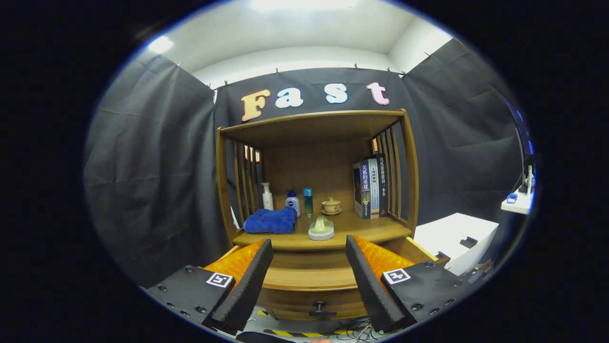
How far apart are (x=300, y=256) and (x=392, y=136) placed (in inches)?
23.02

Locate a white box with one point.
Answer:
(454, 238)

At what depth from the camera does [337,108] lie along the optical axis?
1.235 m

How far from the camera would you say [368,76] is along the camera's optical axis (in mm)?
1268

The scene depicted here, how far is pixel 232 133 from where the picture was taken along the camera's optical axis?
470 mm

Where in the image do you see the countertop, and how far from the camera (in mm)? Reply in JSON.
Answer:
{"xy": [371, 231], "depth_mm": 434}

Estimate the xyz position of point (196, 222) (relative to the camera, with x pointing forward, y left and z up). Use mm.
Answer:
(843, 834, -429)

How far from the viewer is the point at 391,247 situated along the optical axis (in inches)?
16.69

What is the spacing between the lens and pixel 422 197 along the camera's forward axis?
1.102 m

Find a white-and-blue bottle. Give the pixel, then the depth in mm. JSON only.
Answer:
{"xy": [293, 202], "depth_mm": 688}

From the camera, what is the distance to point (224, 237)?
1.069m

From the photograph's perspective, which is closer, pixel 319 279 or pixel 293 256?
pixel 319 279

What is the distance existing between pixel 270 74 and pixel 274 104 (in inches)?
20.90

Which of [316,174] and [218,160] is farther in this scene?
[316,174]

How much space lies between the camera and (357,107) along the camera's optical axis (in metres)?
1.229

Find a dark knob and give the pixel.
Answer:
(319,307)

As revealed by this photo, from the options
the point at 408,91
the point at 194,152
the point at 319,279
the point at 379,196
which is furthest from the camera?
the point at 408,91

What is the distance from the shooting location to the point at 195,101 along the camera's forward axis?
0.964 metres

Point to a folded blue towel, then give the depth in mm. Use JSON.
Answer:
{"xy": [270, 221], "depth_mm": 482}

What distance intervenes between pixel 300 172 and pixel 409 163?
0.528 m

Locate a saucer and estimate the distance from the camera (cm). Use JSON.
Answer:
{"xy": [332, 214], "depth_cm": 65.8}

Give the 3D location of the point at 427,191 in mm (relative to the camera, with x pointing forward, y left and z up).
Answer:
(1097, -1101, -208)

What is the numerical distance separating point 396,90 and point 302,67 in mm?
1096
